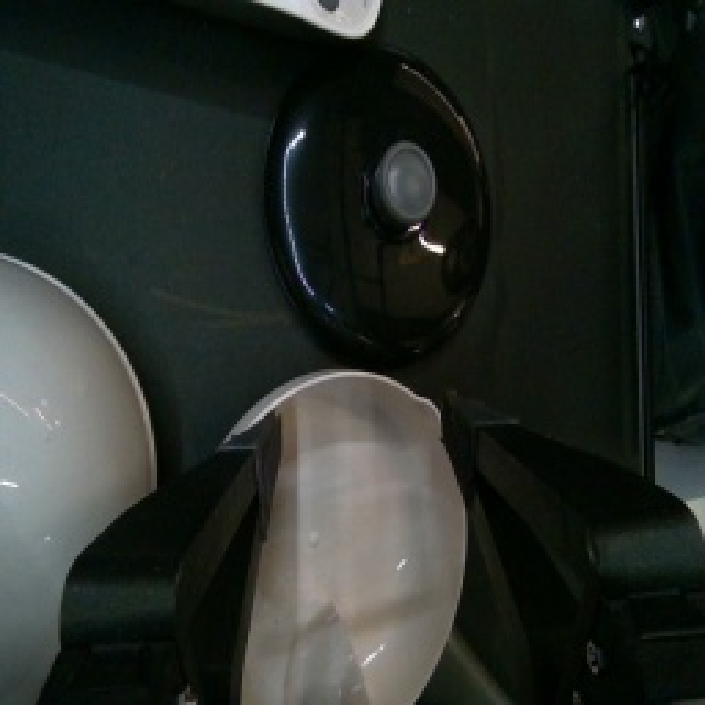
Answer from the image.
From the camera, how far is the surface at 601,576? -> 7.1 centimetres
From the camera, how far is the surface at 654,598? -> 7.2 centimetres
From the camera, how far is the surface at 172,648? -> 6.9 centimetres
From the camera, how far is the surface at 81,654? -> 6.8 centimetres
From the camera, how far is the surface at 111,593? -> 6.9 centimetres
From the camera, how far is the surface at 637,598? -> 7.2 centimetres
